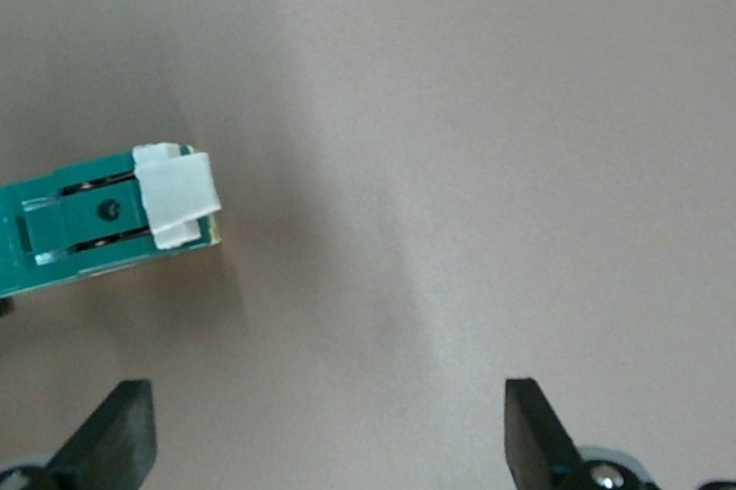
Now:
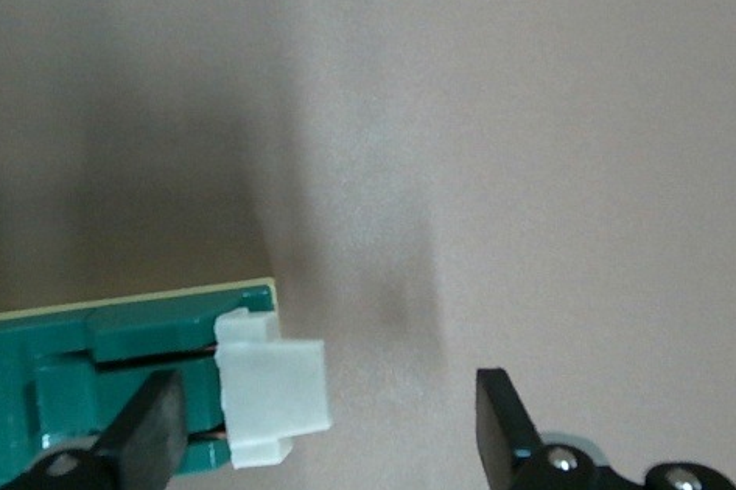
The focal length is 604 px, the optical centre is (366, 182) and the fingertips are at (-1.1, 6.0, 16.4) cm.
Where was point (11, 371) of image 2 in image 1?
[8, 213]
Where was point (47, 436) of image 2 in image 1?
[38, 256]
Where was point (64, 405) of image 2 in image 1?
[46, 233]
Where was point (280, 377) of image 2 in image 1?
[179, 179]
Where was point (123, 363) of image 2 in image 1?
[77, 190]
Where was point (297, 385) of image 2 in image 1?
[191, 182]
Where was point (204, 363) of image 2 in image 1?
[130, 181]
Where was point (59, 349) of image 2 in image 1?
[38, 195]
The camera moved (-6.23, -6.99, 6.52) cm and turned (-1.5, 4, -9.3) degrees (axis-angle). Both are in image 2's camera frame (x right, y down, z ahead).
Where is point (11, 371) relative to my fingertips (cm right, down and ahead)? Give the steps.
Same point in image 1: (8, 213)
Lens distortion: small
Without the rotation = (8, 213) rotated by (1.5, -4, 9.3) degrees = (-51, 134)
Disparity in y = 134 - 371 = -237 px
Pixels from centre = 134 - 182 = -48 px
Depth = (focal length · move down - pixels from centre · move ahead) / disparity = (604 · (-6.99) - (-48) · 6.52) / (-237) = (-4221.96 - (-312.96)) / (-237) = -3909 / (-237) = 16.5 cm
Right of the camera = (x - centre x) · depth / focal length = (11 - 366) · 16.5 / 604 = -9.7 cm
Down from the camera = (y - centre y) · depth / focal length = (371 - 182) · 16.5 / 604 = 5.2 cm
Offset = (right, down, depth) - fingertips = (-9.7, 5.2, 16.5) - (-1.1, 6.0, 16.4) = (-8.6, -0.8, 0.1) cm
Is that point where the fingertips would close? no
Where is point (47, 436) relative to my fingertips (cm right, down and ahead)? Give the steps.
Same point in image 1: (38, 256)
Lens distortion: small
Without the rotation = (38, 256) rotated by (1.5, -4, 9.3) degrees = (-25, 183)
Disparity in y = 183 - 436 = -253 px
Pixels from centre = 183 - 182 = 1 px
Depth = (focal length · move down - pixels from centre · move ahead) / disparity = (604 · (-6.99) - 1 · 6.52) / (-253) = (-4221.96 - 6.52) / (-253) = -4228.48 / (-253) = 16.7 cm
Right of the camera = (x - centre x) · depth / focal length = (47 - 366) · 16.7 / 604 = -8.8 cm
Down from the camera = (y - centre y) · depth / focal length = (436 - 182) · 16.7 / 604 = 7.0 cm
Offset = (right, down, depth) - fingertips = (-8.8, 7.0, 16.7) - (-1.1, 6.0, 16.4) = (-7.7, 1.0, 0.3) cm
Is that point where the fingertips would close? no
